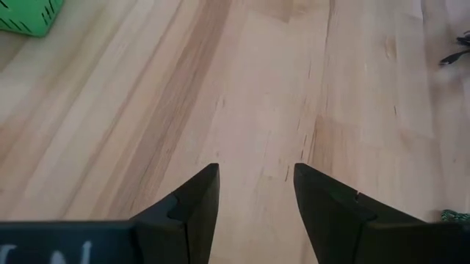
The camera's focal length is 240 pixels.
What's the remaining forward stroke to the green basket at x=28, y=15?
=> roughly 0.086 m
in gripper frame, up/down to the green basket?
=> up: 0.077 m
